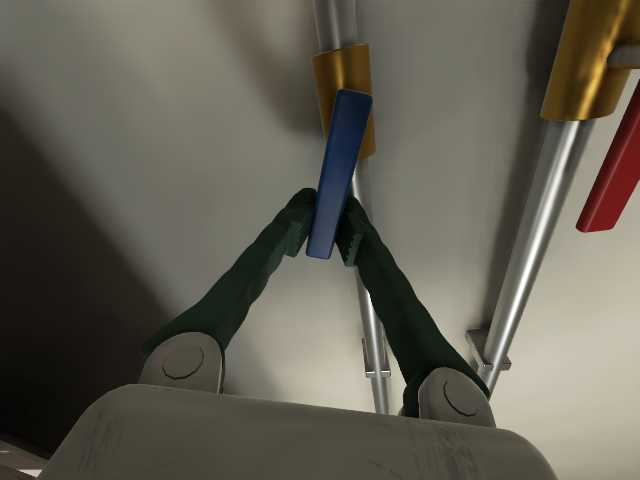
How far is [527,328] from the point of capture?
0.33 m

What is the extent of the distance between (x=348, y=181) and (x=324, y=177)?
1.4 centimetres

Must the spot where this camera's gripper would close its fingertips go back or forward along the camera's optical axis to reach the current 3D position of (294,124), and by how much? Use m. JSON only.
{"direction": "forward", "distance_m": 0.030}

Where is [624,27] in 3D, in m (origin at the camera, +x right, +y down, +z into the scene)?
(0.148, -0.103, 0.122)

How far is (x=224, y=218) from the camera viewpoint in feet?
0.85

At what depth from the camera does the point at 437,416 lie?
0.07 metres

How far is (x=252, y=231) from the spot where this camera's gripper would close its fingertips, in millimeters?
118

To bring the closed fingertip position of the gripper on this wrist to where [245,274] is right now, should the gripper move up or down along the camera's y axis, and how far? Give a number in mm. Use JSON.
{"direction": "down", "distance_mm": 33}

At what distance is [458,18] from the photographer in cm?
16.5

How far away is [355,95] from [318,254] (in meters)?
0.10

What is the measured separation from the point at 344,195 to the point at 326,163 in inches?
0.84

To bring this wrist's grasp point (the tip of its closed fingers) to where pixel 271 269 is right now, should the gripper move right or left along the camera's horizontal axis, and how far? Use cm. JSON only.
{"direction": "left", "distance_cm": 2.8}

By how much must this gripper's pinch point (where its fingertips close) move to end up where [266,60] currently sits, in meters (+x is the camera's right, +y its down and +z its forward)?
(-0.042, -0.111, 0.006)

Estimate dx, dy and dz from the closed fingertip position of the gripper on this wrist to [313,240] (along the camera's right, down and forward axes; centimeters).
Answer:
(-0.8, 1.9, -1.1)

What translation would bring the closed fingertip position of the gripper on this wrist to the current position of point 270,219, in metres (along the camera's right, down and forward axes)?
(-0.054, -0.002, 0.081)

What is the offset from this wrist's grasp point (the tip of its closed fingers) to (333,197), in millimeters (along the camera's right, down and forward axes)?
(4, -6, -29)

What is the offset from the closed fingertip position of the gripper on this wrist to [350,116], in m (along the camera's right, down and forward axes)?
(0.011, -0.041, -0.053)

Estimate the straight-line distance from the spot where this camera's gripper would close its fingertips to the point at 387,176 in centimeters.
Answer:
8.5

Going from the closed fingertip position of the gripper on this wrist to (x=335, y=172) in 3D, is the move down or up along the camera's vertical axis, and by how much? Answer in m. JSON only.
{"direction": "up", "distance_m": 0.018}

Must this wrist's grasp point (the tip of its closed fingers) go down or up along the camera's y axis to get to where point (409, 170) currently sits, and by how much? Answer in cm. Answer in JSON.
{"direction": "up", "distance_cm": 4.2}
